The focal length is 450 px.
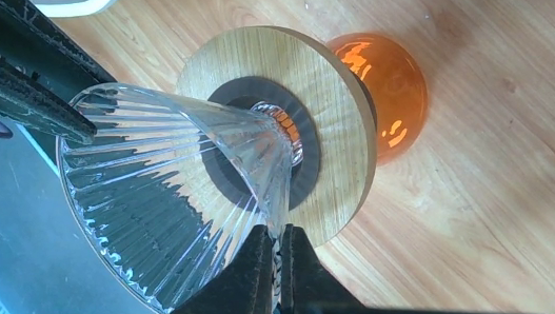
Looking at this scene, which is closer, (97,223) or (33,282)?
(97,223)

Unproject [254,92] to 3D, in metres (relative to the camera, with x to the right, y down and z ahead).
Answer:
(-0.009, -0.026, 0.184)

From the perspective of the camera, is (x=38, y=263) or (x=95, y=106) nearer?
(x=95, y=106)

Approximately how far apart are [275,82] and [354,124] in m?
0.035

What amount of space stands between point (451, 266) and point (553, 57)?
0.150 meters

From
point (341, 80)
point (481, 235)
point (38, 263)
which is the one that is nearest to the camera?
point (341, 80)

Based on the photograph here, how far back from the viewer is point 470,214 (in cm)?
29.9

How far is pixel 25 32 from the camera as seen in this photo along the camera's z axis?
0.416ft

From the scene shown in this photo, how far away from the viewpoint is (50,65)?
13.9cm

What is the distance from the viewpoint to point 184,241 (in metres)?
0.177

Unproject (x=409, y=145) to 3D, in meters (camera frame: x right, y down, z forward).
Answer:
(0.087, -0.007, 0.300)

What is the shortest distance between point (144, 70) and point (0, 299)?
0.533 metres

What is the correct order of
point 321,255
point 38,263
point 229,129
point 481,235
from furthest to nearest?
point 38,263, point 321,255, point 481,235, point 229,129

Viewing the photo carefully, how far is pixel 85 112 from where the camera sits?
0.150 meters

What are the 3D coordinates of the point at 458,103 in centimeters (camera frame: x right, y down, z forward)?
(11.3, -3.3, 28.5)

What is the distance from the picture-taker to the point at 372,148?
6.87 inches

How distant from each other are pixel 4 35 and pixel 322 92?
0.104m

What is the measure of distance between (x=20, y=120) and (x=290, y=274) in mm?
101

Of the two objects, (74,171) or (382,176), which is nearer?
(74,171)

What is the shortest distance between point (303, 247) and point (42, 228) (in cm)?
55.7

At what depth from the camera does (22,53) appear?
0.135 m

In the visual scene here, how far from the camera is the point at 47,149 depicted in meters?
0.518

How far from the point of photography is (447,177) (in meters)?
0.301
